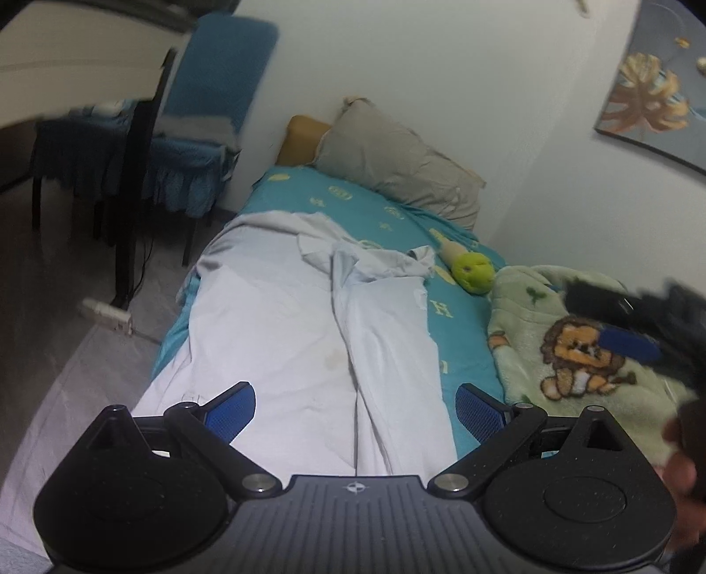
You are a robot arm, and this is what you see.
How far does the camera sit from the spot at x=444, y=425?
335 mm
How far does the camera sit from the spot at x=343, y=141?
1062 mm
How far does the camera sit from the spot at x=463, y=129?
1229 mm
